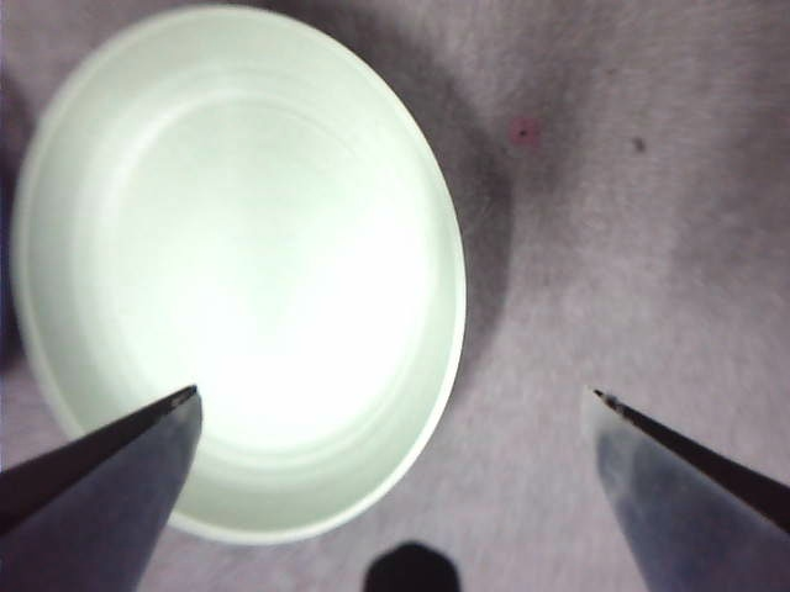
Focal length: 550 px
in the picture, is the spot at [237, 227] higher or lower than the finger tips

higher

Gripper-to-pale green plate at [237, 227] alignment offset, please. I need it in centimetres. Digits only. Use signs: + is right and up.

[-7.1, 1.3]

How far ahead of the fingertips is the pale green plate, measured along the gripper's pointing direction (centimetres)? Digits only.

11.6

